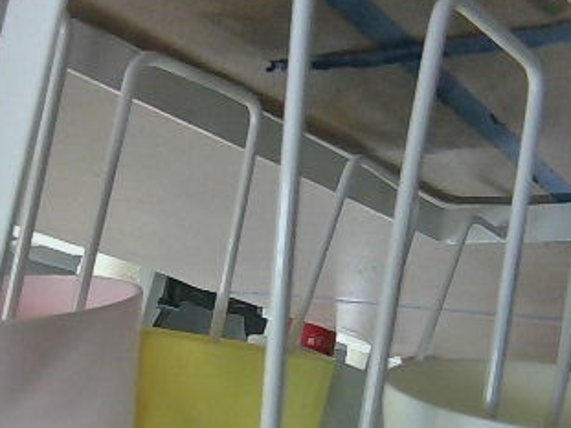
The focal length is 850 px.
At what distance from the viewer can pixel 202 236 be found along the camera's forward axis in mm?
516

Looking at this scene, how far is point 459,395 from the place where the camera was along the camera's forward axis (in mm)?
216

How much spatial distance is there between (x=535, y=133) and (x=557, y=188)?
12.2cm

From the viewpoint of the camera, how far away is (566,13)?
0.19 m

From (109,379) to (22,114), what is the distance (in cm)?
7.5

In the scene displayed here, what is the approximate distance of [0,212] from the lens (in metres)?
0.14

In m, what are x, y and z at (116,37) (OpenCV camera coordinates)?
(-0.047, -0.049, 0.240)

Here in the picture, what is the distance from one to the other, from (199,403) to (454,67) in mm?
109

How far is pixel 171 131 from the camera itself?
1.043 feet

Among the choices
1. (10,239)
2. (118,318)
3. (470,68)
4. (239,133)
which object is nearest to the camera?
(10,239)

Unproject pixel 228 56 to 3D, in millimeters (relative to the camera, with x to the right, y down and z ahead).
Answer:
(-16, -44, 239)

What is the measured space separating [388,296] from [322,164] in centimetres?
14.6

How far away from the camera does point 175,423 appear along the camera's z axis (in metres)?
0.22

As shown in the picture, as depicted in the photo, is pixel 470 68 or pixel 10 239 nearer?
pixel 10 239

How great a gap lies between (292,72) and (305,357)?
126mm

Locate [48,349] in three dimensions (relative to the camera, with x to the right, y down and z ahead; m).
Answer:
(-0.050, 0.029, 0.176)

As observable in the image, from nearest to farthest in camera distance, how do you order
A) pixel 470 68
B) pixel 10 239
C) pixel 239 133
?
pixel 10 239 → pixel 470 68 → pixel 239 133

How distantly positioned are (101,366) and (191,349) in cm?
4.1

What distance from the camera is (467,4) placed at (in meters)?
0.17

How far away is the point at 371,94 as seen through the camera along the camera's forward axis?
25.2cm

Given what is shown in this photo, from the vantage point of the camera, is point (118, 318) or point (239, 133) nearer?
point (118, 318)

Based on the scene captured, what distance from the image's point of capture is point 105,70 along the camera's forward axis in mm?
236
